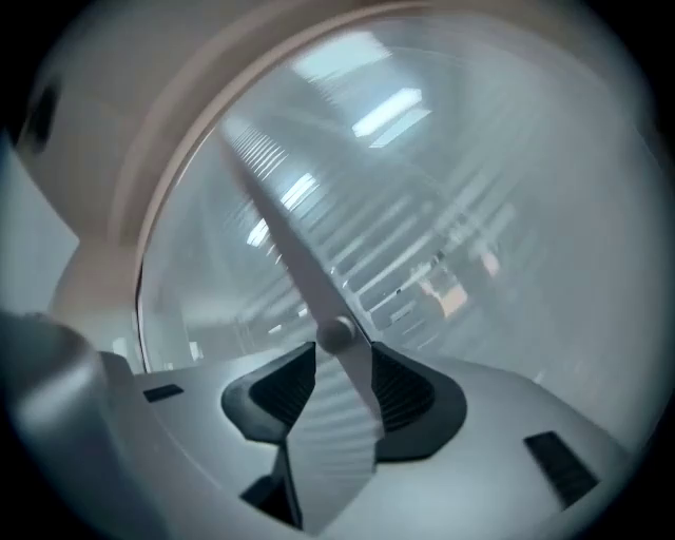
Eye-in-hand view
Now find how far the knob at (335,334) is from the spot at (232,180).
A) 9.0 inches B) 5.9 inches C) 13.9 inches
C)

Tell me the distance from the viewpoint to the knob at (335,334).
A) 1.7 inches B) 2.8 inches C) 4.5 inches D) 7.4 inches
C)

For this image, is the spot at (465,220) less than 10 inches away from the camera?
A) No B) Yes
B)

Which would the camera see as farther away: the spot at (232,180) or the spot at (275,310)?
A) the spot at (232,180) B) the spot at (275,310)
A)

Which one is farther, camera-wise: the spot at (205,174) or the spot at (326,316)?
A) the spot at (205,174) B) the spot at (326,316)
A)

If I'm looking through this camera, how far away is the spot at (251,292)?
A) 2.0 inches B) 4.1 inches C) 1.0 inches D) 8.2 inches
D)

